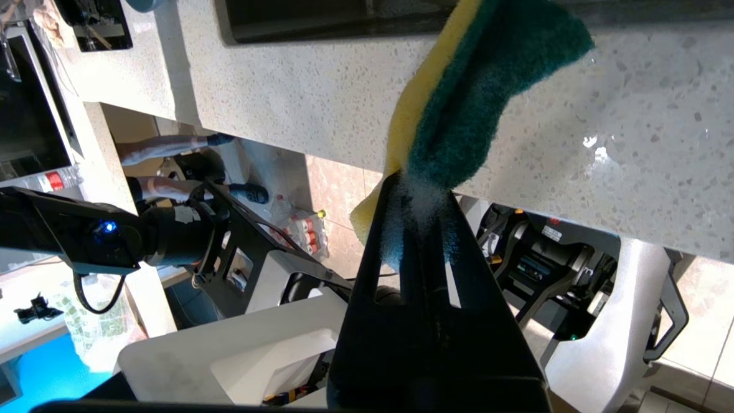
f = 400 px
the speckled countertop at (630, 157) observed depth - 18.9 centimeters
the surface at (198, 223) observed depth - 59.6 centimeters
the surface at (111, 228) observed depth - 50.1 centimeters
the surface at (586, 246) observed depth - 90.8 centimeters
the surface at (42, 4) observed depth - 90.7 centimeters
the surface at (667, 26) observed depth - 16.4 centimeters
